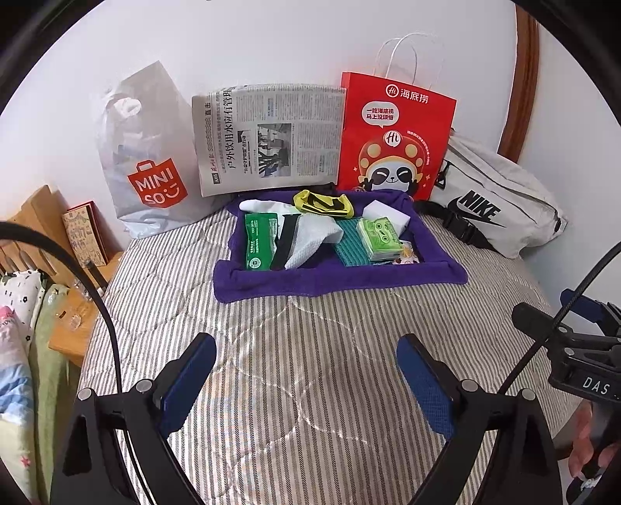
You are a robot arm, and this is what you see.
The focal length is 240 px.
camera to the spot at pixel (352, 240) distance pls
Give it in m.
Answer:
Seen from the camera, the spot at pixel (352, 240) lies at a depth of 0.37 m.
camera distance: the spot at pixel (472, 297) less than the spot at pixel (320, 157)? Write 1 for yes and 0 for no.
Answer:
1
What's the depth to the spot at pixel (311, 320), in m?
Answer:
The spot at pixel (311, 320) appears at a camera distance of 0.30 m.
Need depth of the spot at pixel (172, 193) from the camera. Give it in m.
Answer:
From the lens, the spot at pixel (172, 193) is about 0.34 m away.
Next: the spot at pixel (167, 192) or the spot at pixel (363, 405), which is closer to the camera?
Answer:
Between the spot at pixel (167, 192) and the spot at pixel (363, 405), the one closer to the camera is the spot at pixel (363, 405).
